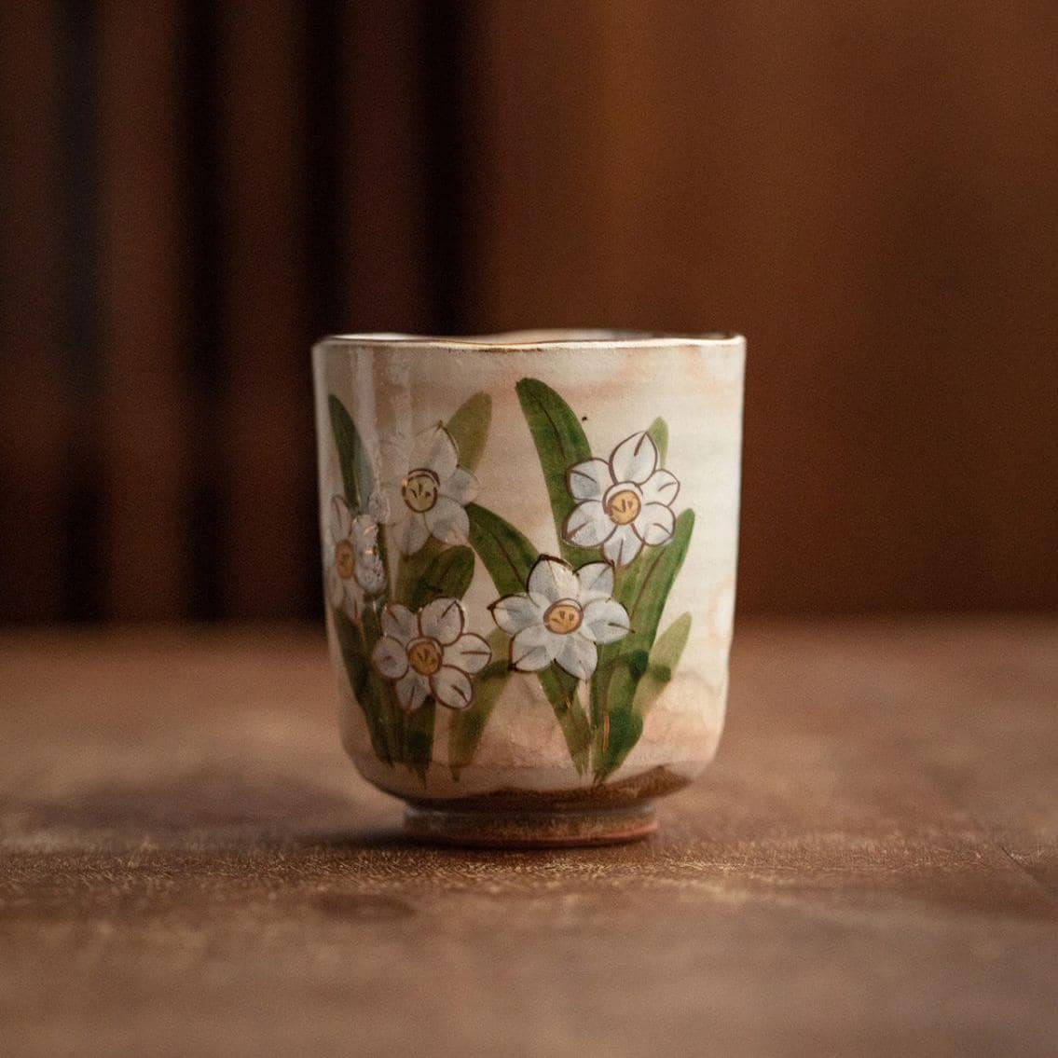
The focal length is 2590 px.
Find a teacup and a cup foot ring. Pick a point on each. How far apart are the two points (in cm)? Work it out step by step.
Teacup: at (529, 572), depth ≈ 43.9 cm
Cup foot ring: at (529, 825), depth ≈ 45.4 cm
Gap in the image plane ≈ 4.5 cm
Depth gap = 45.4 − 43.9 = 1.5 cm
Straight-line distance = √(gap in the image plane² + depth gap²) = √(4.5² + 1.5²) = 4.7 cm
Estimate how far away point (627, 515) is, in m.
0.442
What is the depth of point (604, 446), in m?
0.440
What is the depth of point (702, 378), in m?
0.448
